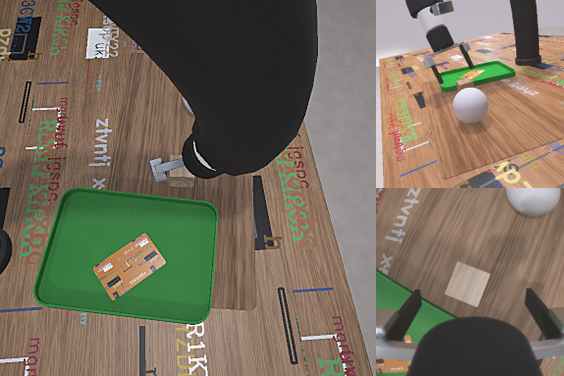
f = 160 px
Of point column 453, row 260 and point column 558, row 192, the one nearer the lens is point column 558, row 192.
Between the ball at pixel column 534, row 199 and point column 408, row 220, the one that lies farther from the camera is point column 408, row 220.
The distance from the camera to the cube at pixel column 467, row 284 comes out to 16.6 cm.
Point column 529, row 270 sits 19.7 cm from the camera.
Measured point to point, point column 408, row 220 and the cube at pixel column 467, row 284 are 13.8 cm apart.
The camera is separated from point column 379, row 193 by 22.6 cm.
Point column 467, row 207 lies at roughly 20.8 cm from the camera.
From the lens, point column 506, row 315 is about 19.6 cm away.
